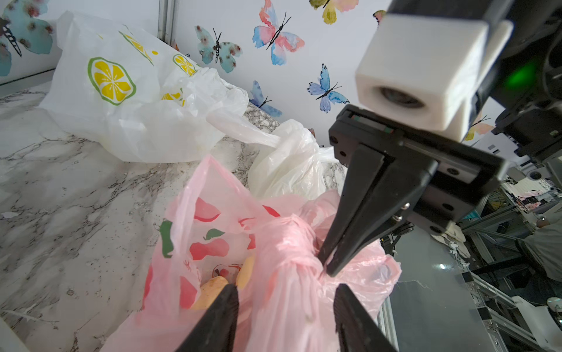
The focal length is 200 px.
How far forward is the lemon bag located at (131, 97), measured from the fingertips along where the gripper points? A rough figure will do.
About 27 centimetres.

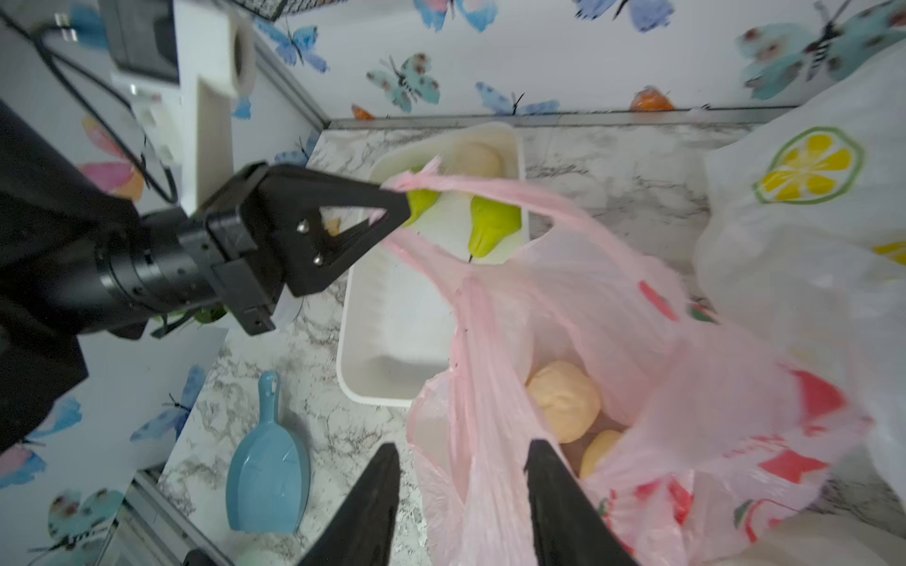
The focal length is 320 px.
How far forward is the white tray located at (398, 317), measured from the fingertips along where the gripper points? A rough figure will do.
About 34 centimetres.

